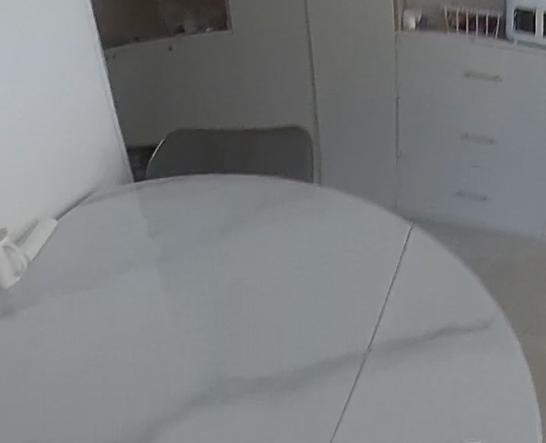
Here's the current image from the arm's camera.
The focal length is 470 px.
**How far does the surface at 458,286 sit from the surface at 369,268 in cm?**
Approx. 14.9 centimeters

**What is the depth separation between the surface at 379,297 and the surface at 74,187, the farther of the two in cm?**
Approx. 45.5 centimeters

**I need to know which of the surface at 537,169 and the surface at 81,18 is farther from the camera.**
The surface at 537,169

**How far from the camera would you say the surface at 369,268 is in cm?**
Approx. 74.9 centimeters

